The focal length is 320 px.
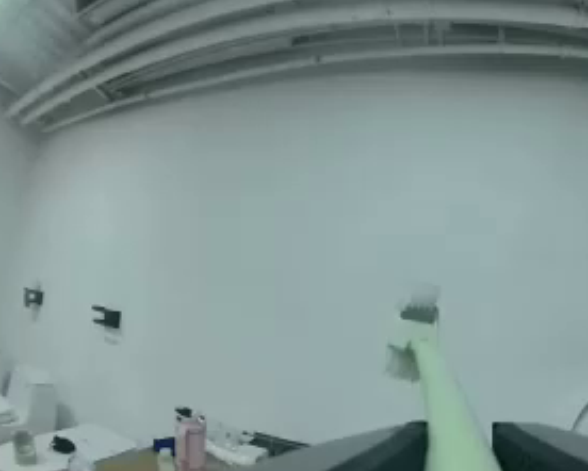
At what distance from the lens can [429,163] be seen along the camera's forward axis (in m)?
1.347

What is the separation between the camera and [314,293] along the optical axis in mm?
1406

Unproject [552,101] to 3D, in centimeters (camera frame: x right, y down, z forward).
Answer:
(116.1, -71.3, 115.5)

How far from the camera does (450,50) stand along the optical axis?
138.0cm

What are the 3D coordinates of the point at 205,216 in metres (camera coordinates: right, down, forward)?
(-0.471, -0.102, 1.858)

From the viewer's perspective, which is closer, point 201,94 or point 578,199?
point 578,199

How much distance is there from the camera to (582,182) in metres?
0.982

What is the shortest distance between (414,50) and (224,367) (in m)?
1.790

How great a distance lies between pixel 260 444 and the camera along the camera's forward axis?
1.236 metres

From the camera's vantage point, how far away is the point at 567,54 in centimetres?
106.1

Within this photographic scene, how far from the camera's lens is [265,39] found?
189.2 centimetres

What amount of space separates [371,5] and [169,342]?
189.3 cm

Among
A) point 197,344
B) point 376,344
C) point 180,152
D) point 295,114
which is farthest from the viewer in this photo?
point 180,152

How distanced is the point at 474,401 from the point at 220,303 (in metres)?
1.220

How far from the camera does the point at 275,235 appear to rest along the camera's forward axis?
159.5cm

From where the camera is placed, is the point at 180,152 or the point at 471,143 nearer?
the point at 471,143

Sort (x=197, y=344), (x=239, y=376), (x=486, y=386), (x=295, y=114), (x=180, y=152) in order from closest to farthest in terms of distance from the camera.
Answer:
(x=486, y=386) → (x=239, y=376) → (x=197, y=344) → (x=295, y=114) → (x=180, y=152)

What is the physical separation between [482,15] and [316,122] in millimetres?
969

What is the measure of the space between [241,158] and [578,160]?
5.616 feet

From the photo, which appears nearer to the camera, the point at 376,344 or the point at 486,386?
the point at 486,386

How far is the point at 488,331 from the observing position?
1.010 metres

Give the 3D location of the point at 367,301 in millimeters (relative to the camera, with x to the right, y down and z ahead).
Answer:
(284, 268, 1280)

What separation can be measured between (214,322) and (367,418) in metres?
0.851
